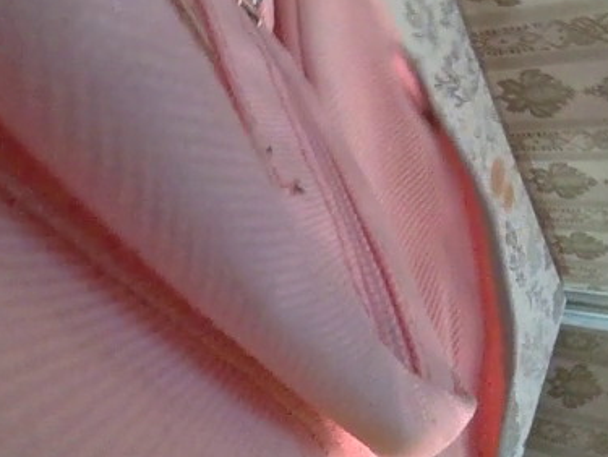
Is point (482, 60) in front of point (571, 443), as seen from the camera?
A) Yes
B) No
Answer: A
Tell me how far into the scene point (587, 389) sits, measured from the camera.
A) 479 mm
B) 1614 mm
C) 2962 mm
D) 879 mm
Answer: D
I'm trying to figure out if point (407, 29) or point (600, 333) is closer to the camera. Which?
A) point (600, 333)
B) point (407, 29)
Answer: B
